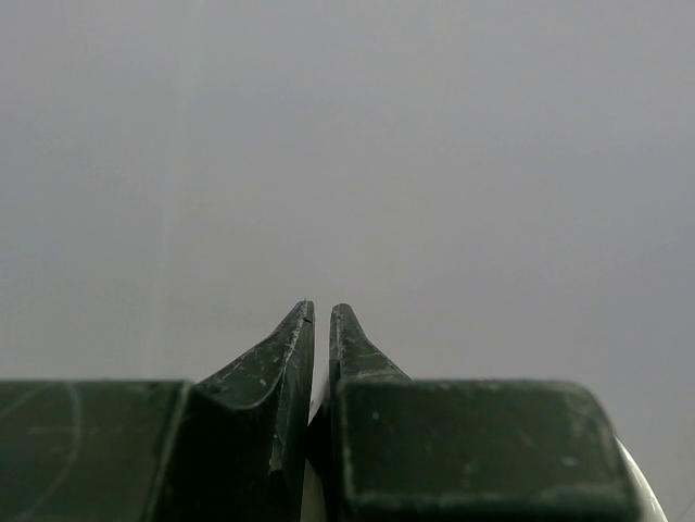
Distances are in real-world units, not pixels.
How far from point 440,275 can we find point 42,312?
417 millimetres

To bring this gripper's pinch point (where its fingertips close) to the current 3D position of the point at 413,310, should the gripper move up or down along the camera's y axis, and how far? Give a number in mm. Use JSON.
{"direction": "down", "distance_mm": 34}

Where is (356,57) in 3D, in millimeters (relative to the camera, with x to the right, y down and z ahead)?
(16, -187, 382)

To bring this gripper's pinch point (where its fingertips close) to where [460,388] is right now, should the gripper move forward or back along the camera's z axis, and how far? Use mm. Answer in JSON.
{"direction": "back", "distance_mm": 115}

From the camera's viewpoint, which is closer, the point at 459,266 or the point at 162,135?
the point at 162,135

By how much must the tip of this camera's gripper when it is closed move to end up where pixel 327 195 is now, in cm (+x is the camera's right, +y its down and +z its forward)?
(-0.6, -8.6, 27.3)

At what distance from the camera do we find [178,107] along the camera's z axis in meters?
0.383

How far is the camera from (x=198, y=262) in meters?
0.435

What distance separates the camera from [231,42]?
370 mm

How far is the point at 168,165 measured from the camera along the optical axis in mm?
399

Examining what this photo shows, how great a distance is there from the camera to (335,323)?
0.393 feet

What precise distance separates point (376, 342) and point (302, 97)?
0.271 metres

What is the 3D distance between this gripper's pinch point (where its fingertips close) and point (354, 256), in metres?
0.300

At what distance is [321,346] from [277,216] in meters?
0.155

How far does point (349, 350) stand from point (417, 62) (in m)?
0.362

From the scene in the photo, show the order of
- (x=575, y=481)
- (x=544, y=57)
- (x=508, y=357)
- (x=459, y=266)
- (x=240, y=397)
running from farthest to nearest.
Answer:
(x=508, y=357)
(x=459, y=266)
(x=544, y=57)
(x=240, y=397)
(x=575, y=481)

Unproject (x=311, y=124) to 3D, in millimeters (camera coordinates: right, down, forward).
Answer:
(-26, -131, 399)

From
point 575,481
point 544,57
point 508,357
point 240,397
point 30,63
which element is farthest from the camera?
point 508,357

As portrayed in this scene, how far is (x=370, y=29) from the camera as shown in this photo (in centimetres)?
37.6

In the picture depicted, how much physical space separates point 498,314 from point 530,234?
0.322 ft

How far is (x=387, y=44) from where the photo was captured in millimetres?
381

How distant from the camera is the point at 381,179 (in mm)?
422

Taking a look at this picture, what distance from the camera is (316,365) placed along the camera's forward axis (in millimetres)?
486

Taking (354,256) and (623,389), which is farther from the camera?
(623,389)

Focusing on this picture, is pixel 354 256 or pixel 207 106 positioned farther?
pixel 354 256

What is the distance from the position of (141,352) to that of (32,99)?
0.263 m

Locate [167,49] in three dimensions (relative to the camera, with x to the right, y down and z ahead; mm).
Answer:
(-149, -187, 366)
